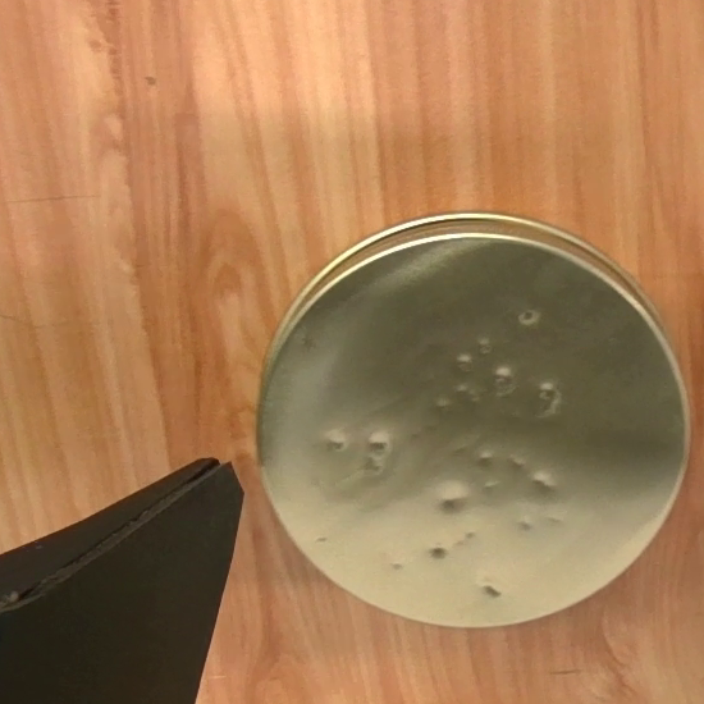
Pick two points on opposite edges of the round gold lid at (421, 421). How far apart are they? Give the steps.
Physical size ≈ 8.1 cm
Edge pixels: (257, 421), (689, 421)
Size in the image = 689 - 257 = 432 px
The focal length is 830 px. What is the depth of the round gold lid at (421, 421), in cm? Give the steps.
Distance from the camera = focal length * physical size / size in the image = 830 * 8.1 / 432 = 15.6 cm
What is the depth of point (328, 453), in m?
0.158
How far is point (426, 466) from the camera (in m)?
0.159
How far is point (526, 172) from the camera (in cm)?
15.1
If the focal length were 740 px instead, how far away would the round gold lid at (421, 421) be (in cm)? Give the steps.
Distance from the camera = focal length * physical size / size in the image = 740 * 8.1 / 432 = 13.9 cm
